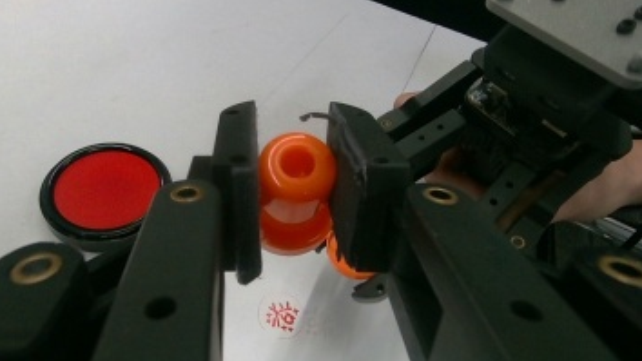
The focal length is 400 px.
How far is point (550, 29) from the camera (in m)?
0.121
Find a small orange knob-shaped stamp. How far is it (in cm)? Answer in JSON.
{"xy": [298, 169], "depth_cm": 10.2}
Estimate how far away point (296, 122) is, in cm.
30.0
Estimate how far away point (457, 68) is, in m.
0.186
